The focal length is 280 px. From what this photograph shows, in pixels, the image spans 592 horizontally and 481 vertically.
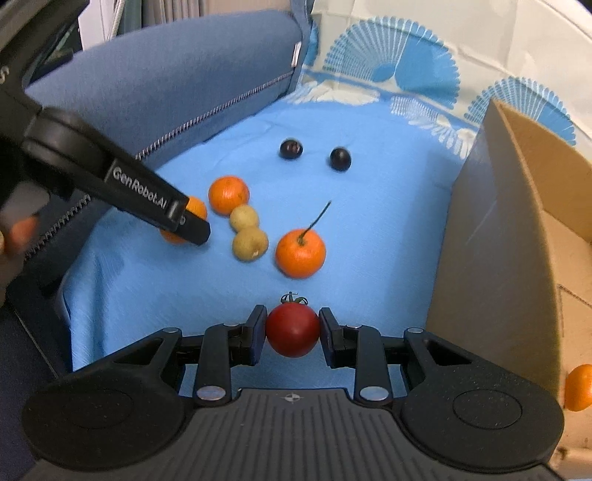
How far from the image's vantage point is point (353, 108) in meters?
0.419

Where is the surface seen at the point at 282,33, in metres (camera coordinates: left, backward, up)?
(0.018, -0.395, 0.392)

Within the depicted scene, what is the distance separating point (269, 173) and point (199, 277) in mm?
147

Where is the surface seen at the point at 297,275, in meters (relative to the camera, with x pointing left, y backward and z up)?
(-0.004, -0.209, -0.021)

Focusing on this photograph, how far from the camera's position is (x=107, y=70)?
0.615 feet

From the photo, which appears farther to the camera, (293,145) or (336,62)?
(336,62)

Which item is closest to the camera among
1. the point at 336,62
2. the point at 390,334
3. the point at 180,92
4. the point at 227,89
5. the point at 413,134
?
the point at 390,334

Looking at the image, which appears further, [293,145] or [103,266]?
[293,145]

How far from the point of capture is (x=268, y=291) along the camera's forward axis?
0.690ft

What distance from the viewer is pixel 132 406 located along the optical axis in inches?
1.73

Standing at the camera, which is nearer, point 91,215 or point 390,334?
point 390,334

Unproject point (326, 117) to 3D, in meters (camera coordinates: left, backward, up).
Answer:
(-0.052, -0.386, 0.199)

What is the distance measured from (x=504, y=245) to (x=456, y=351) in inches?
3.35

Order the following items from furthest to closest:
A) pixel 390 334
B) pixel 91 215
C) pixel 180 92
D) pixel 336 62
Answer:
pixel 336 62
pixel 180 92
pixel 91 215
pixel 390 334

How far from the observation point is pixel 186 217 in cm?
16.0

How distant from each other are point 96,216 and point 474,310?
1.066ft

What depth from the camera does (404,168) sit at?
326 mm

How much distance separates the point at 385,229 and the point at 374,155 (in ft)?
0.420

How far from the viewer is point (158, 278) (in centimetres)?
20.9

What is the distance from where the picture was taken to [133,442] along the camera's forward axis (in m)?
0.034

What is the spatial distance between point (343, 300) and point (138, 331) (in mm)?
160

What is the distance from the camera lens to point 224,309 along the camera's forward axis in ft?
0.650

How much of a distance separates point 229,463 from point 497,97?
0.595 m
